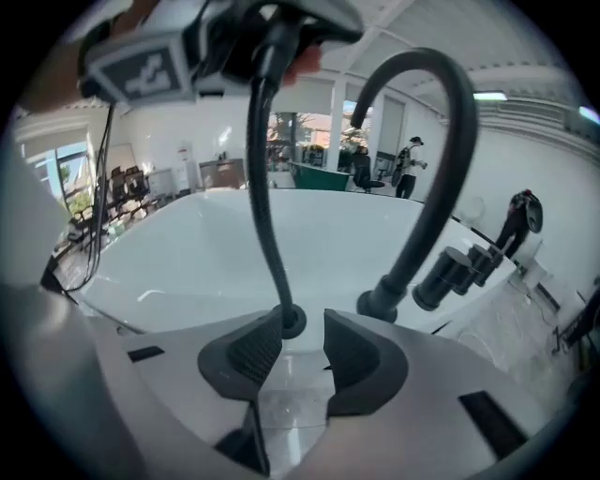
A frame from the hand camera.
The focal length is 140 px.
Query: Checking: how far is the point at 397,185 from the point at 430,287 in cm? Number only.
Result: 382.3
Query: How far is the point at 292,233 from where the picture was taken in cm? Number only.
Result: 77.6
Query: how far away is the point at 292,233 from the point at 179,238
Report lengths in cm. Number only.
Result: 56.0
